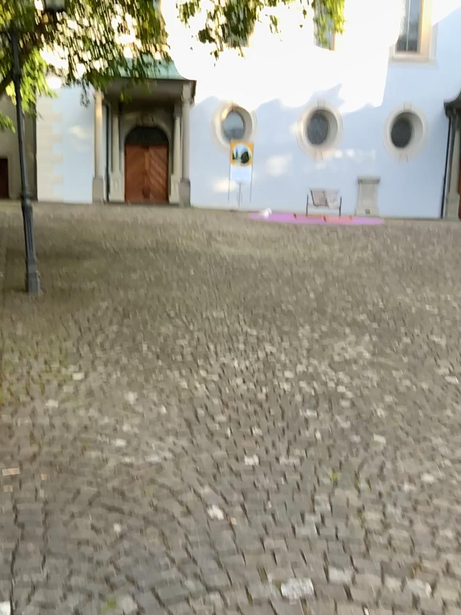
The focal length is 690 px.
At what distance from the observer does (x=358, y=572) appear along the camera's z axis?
2320 millimetres

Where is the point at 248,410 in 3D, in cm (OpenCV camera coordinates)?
(11, 61, 404)

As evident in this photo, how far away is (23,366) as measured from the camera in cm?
474

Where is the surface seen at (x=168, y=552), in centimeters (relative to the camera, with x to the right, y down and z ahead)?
(-22, 87, 241)

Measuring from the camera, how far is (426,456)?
134 inches

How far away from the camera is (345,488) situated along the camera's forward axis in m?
3.01

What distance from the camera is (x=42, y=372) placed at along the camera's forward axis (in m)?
4.65

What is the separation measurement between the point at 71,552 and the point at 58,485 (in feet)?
1.98

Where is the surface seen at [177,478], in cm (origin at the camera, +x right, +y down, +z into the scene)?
(-24, 77, 306)

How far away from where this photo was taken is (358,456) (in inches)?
133

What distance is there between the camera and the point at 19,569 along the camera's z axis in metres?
2.26

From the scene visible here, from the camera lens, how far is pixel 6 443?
134 inches

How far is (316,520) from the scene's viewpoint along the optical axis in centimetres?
270

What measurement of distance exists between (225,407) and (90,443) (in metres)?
0.93
